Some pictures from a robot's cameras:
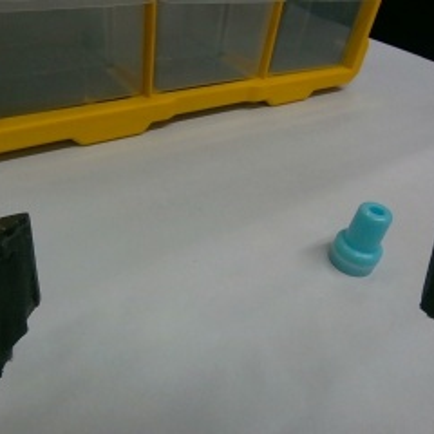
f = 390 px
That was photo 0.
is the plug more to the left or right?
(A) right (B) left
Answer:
(A)
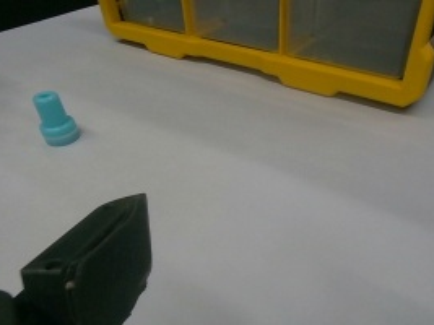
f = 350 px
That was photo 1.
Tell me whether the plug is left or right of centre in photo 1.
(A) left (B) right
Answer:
(A)
